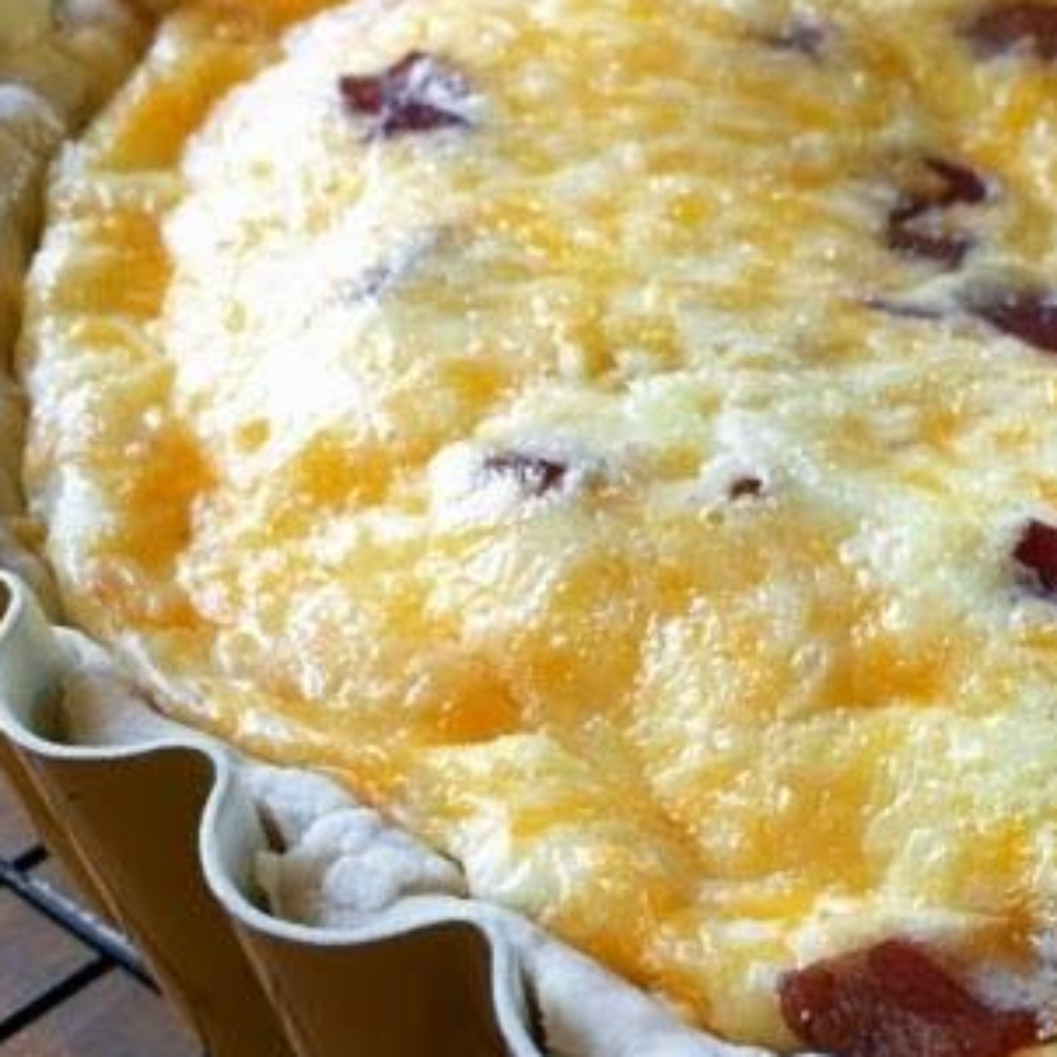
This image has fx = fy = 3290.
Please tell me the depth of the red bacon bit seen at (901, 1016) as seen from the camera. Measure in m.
0.268 m.
